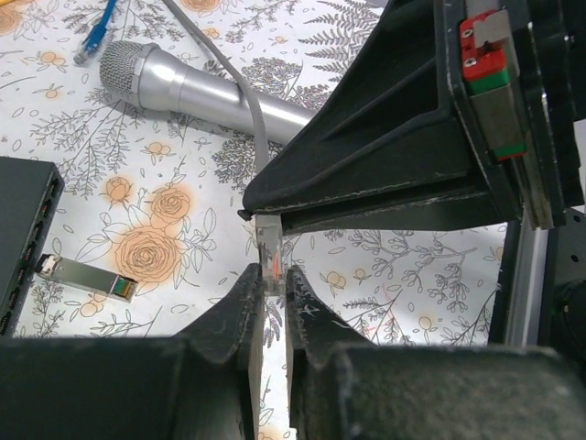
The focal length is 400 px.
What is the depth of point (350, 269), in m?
0.28
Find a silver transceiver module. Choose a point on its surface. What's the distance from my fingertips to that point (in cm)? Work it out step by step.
Where the fingertips would meet: pixel (273, 274), depth ~ 14.9 cm
Silver transceiver module: pixel (79, 275), depth ~ 24.0 cm
Forward = object depth - fingertip depth = 24.0 - 14.9 = 9.1 cm
Right of the fingertips ~ -12.0 cm
Down from the fingertips ~ 1.3 cm
Total distance = sqrt(forward**2 + right**2 + down**2) = sqrt(9.1**2 + (-12.0)**2 + 1.3**2) = 15.1 cm
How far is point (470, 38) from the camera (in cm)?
8.7
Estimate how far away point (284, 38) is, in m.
0.39
